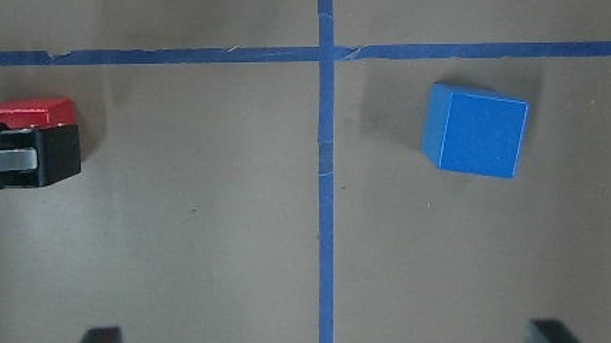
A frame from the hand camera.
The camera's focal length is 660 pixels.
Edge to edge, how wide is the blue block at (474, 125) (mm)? Approximately 61 millimeters
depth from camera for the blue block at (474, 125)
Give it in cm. Approximately 40.0 centimeters
